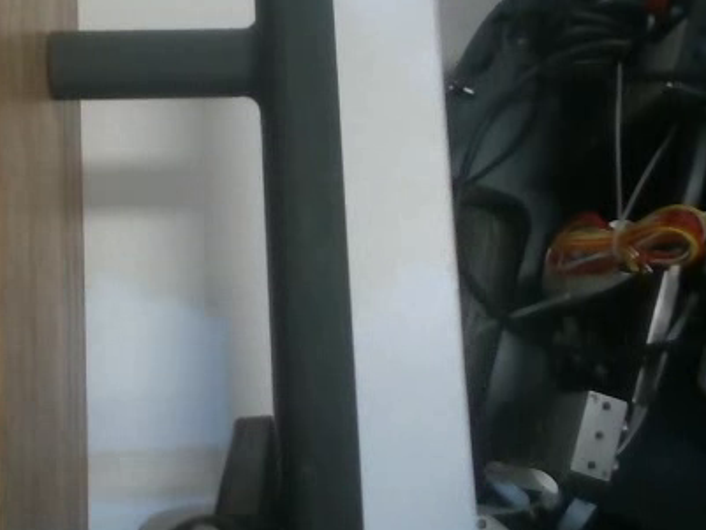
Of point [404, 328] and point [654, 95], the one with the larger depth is point [654, 95].
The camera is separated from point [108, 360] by 26.5 cm.
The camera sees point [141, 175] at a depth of 27.3 cm.
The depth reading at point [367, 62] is 28.4 cm.
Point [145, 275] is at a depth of 26.9 cm.
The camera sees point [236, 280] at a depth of 27.2 cm.
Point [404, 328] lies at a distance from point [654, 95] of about 36.8 cm.
